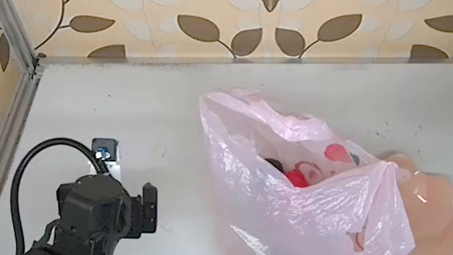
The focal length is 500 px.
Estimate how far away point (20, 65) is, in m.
1.247
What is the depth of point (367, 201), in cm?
71.0
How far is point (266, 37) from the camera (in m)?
1.213
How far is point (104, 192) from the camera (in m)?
0.580
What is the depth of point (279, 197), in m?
0.731
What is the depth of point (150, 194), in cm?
72.4
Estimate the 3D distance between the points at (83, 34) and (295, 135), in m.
0.716
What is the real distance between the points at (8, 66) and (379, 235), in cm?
93.1
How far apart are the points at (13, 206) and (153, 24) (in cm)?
63.9
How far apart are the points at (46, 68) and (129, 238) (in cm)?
67.4
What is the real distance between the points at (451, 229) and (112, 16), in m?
0.843
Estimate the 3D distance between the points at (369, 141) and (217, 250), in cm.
42.6
